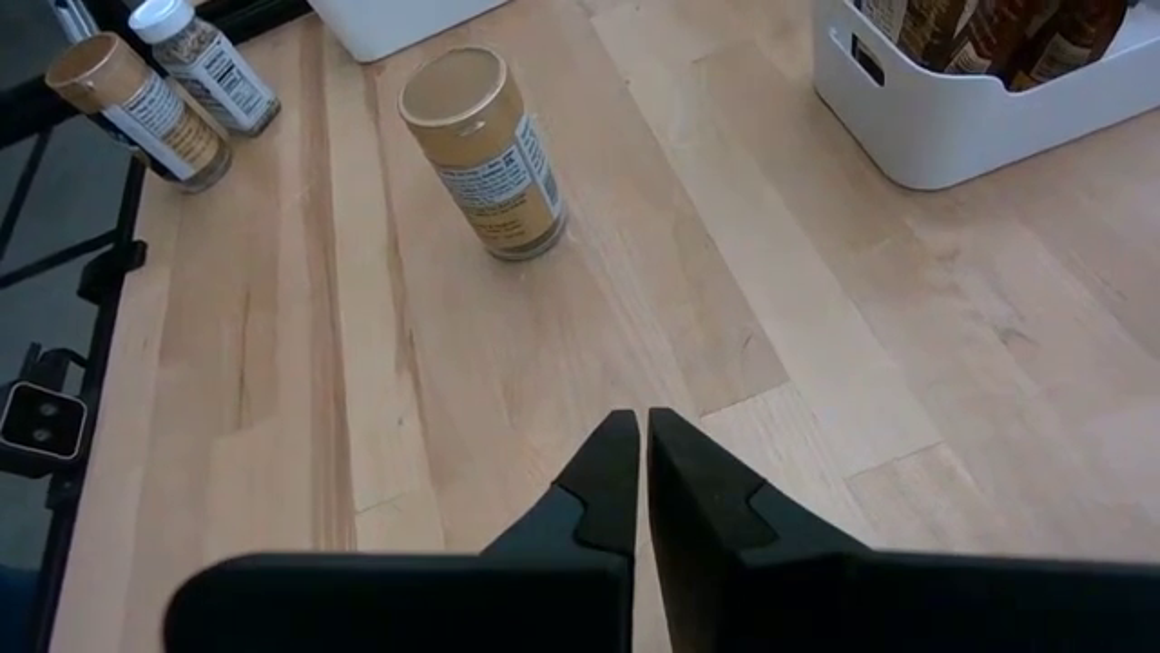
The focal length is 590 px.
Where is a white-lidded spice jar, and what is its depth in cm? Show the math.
Pixel: (194, 51)
Edges: (183, 84), (229, 41)
Apparent span = √((229 − 183)² + (84 − 41)²) = 63 px
True span ≈ 5.0 cm
Distance = focal length × true span / apparent span = 590 × 5.0 / 63 = 46.8 cm
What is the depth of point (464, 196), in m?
0.32
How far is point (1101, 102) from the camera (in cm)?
28.3
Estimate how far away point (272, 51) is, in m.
0.58
